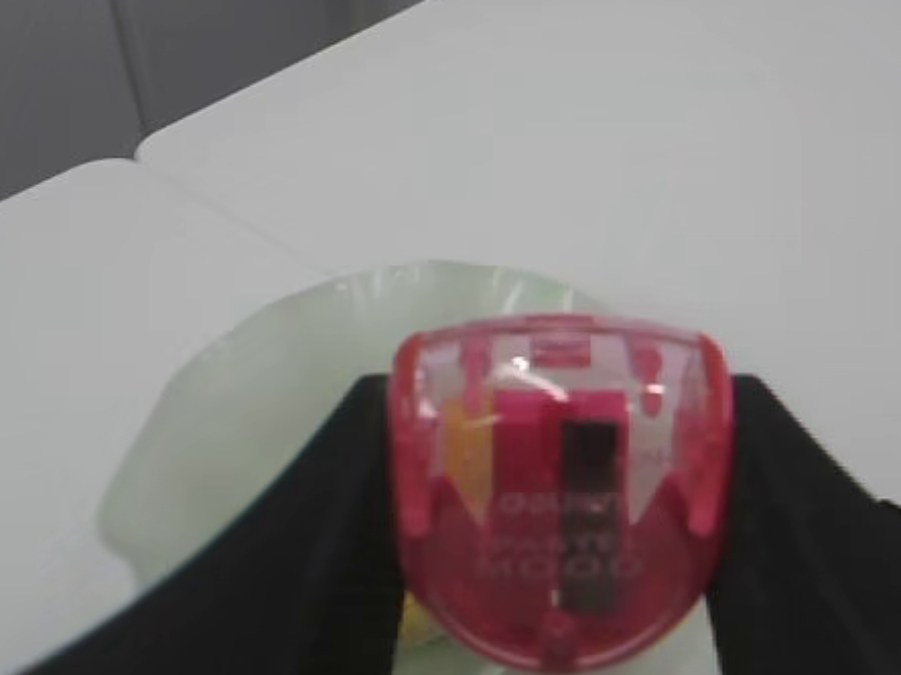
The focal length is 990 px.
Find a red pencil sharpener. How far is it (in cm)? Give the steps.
Pixel: (565, 515)
Opposite edges: (559, 315), (559, 673)
Span in pixels = 673 − 315 = 358 px
Actual span ≈ 3.7 cm
Depth = focal length × actual span / span in pixels = 990 × 3.7 / 358 = 10.2 cm
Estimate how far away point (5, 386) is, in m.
0.50
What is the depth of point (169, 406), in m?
0.41
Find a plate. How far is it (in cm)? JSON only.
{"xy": [276, 418], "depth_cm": 44.0}
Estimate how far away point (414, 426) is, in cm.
10.2
